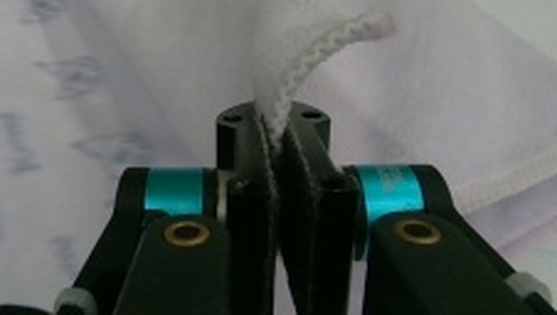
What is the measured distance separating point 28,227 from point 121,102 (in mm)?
60

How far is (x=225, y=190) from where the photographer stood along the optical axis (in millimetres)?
87

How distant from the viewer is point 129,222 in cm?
8.0

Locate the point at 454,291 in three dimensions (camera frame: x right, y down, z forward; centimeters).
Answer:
(1.9, 1.5, 6.3)

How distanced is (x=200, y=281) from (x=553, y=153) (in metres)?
0.158

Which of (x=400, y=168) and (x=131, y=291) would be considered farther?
(x=400, y=168)

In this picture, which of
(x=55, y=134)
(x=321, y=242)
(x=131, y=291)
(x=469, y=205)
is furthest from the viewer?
(x=55, y=134)

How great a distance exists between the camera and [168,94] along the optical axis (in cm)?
18.6

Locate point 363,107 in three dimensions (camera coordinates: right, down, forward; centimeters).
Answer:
(3.1, -1.9, 20.3)

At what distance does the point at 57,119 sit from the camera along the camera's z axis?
0.660ft

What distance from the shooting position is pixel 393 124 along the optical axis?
199 millimetres

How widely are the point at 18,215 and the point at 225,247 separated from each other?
138 mm

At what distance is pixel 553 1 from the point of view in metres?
0.239

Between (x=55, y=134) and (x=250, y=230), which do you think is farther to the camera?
(x=55, y=134)

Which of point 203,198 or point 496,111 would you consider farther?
point 496,111

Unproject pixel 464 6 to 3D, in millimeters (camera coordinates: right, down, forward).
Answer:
(75, -62, 225)

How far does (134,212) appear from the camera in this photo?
0.267 ft

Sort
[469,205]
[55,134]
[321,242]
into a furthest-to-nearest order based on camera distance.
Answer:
[55,134]
[469,205]
[321,242]

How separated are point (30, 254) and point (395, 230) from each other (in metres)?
0.139

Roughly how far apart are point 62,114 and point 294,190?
0.143m

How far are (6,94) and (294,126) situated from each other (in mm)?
158

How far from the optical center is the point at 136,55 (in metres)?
0.196

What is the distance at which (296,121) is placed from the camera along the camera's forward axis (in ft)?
0.344
